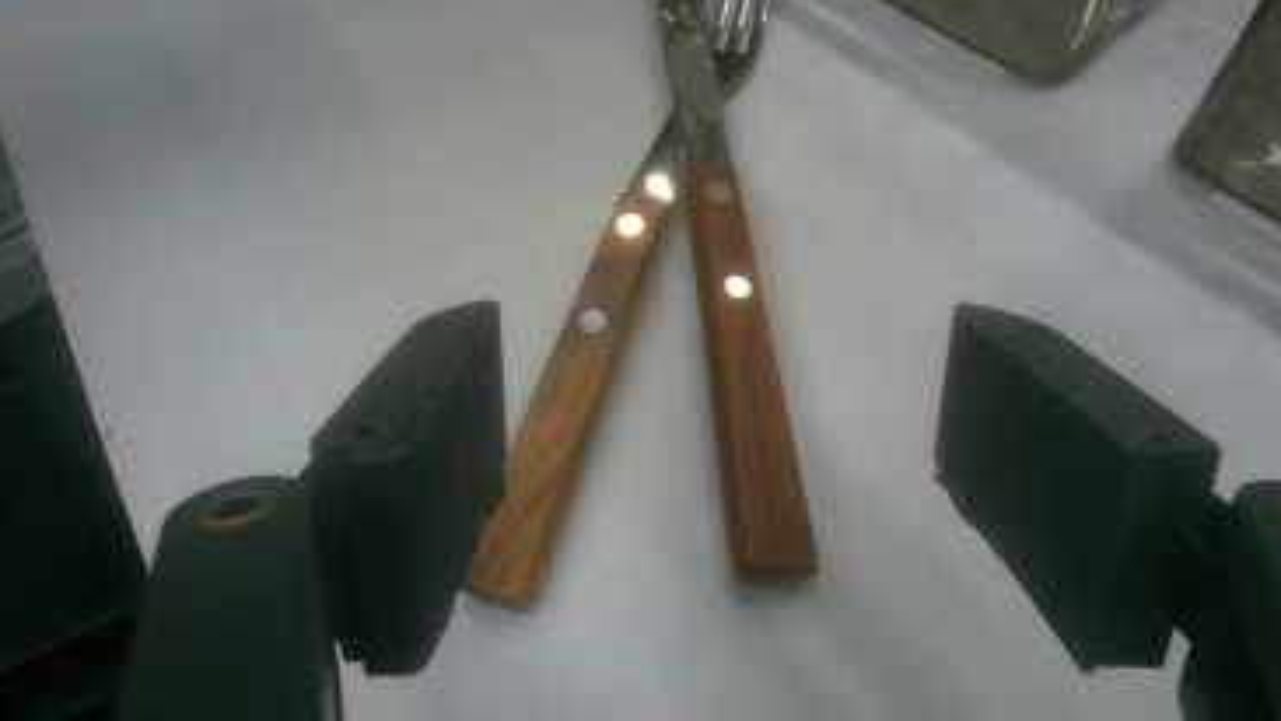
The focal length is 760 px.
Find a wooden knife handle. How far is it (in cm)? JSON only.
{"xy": [771, 533], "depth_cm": 14.1}
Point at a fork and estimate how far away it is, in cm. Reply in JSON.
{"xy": [547, 449], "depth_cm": 15.7}
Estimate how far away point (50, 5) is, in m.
0.292
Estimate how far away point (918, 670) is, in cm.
13.6
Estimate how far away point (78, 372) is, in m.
0.198
